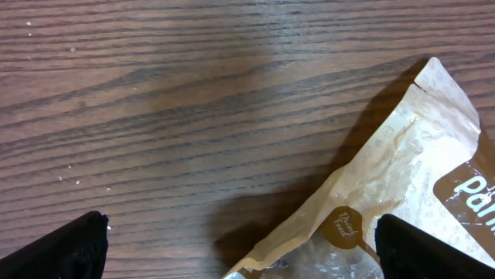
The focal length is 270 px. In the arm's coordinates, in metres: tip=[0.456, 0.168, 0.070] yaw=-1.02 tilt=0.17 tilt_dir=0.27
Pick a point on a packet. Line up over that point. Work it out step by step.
Packet: at (427, 175)
Going straight down, the gripper lands at: (242, 154)
Error right in the picture ≈ 0.093 m
Error up in the picture ≈ 0.001 m
Picture right, in the arm's axes = (cos(yaw), sin(yaw)) = (cos(-1.02), sin(-1.02)) = (0.523, -0.852)
Picture up, in the arm's axes = (-sin(yaw), cos(yaw)) = (0.852, 0.523)
Move = error right · picture right + error up · picture up = 0.093 · (0.523, -0.852) + 0.001 · (0.852, 0.523) = (0.049, -0.079) m
Target = tip + move = (0.456, 0.168) + (0.049, -0.079) = (0.505, 0.089) m
Distance to move = √(0.049² + (-0.079)²) = 0.093 m
Lined up before moving (within 0.02 m)? 0.093 ≥ 0.02, so no
